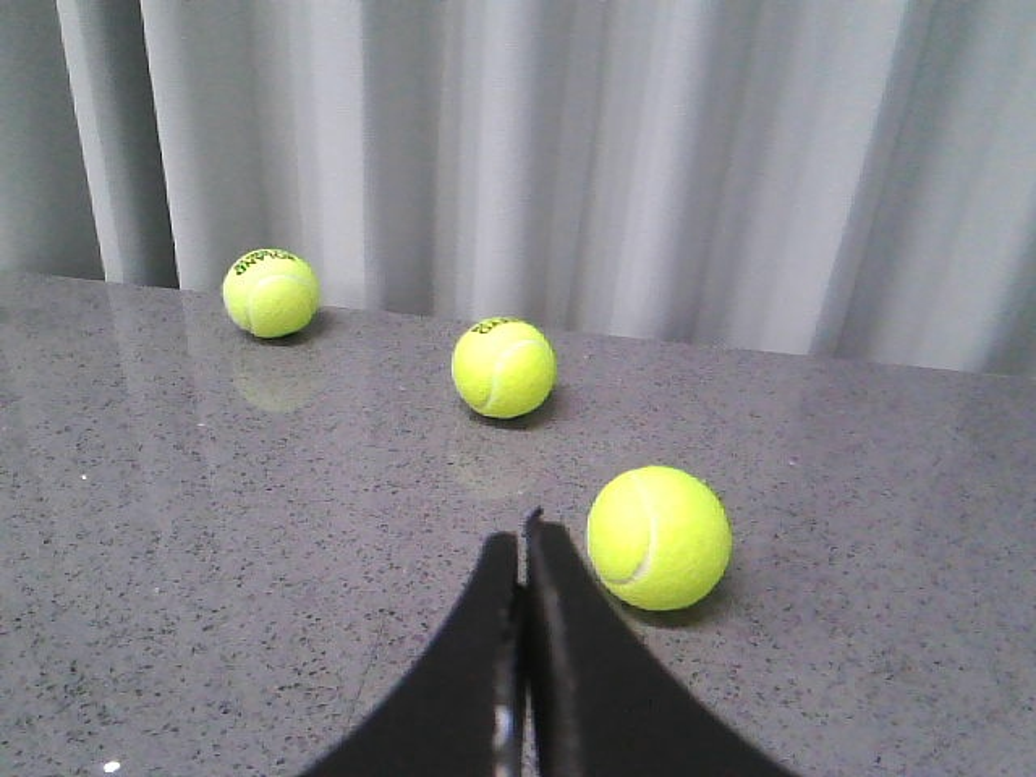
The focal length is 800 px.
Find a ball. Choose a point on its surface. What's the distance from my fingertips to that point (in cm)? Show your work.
Where the fingertips would meet: pixel (533, 588), depth: about 11.7 cm
Ball: pixel (659, 541), depth: about 35.2 cm
Forward = object depth - fingertip depth = 35.2 - 11.7 = 23.5 cm
Right of the fingertips: about 6.2 cm
Down from the fingertips: about 4.4 cm
Total distance = sqrt(forward^2 + right^2 + down^2) = sqrt(23.5^2 + 6.2^2 + 4.4^2) = 24.7 cm
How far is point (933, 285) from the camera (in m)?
0.667
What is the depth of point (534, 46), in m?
0.590
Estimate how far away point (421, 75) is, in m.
0.630
